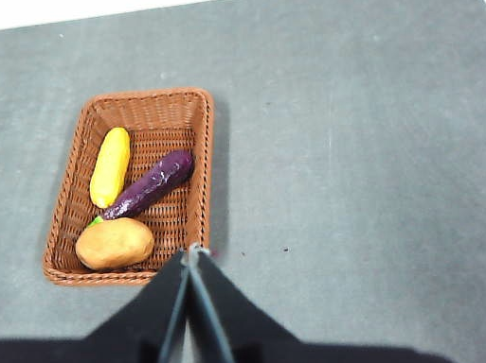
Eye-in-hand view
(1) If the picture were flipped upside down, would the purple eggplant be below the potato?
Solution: Yes.
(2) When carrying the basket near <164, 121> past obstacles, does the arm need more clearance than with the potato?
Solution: Yes.
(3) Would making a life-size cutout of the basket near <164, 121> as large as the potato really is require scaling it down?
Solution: Yes.
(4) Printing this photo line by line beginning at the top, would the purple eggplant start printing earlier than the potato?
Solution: Yes.
